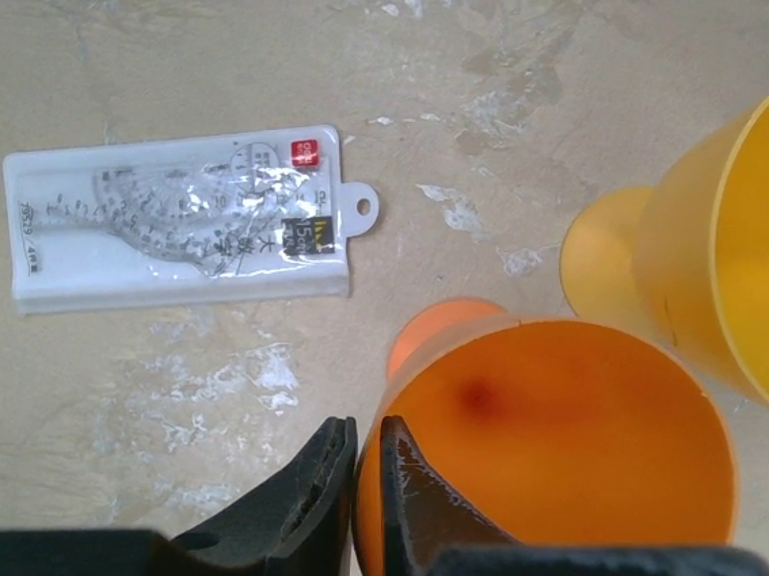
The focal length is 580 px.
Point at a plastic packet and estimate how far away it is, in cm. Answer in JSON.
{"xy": [204, 220], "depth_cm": 29.0}
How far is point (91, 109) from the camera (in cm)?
29.4
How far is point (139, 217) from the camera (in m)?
0.29
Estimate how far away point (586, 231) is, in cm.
27.9
